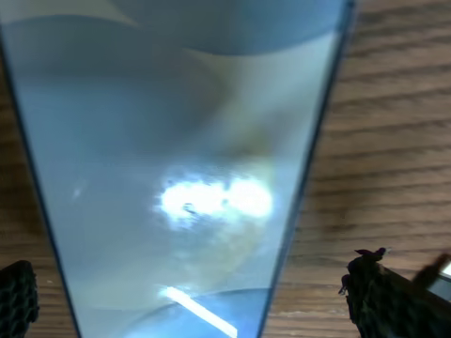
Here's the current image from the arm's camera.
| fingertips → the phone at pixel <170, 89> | 57 mm |
